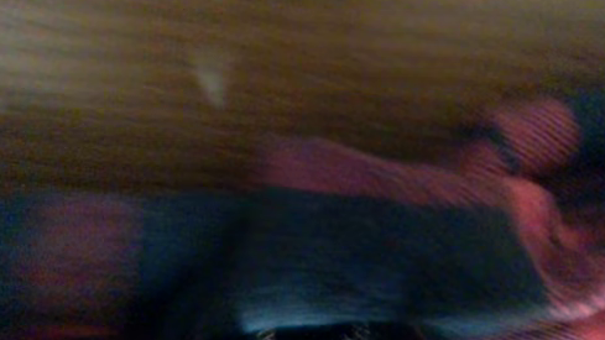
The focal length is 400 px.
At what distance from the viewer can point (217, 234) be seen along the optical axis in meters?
0.079

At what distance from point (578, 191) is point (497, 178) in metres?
0.021

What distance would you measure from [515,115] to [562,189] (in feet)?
0.071

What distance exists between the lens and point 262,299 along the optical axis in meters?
0.078

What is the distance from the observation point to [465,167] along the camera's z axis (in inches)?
3.18

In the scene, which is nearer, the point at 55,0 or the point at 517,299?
the point at 55,0

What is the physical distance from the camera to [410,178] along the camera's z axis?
0.261 feet

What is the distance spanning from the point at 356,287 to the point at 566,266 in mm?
45

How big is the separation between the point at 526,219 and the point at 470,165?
1.6cm

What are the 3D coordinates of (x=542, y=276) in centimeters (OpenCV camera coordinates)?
(4.9, 2.2, 8.2)

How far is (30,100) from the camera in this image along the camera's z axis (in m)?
0.060

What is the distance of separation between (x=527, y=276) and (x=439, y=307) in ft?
0.063

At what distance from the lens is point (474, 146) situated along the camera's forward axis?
0.080m

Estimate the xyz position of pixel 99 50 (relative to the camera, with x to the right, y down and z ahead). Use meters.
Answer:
(-0.029, -0.017, 0.057)

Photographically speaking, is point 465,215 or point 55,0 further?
point 465,215

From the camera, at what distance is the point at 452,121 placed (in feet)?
0.258

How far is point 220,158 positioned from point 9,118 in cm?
3.3

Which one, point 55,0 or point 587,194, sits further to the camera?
point 587,194

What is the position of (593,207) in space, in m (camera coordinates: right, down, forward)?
(0.063, 0.008, 0.086)

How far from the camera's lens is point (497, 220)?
3.13 inches

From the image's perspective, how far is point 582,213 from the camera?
86 mm
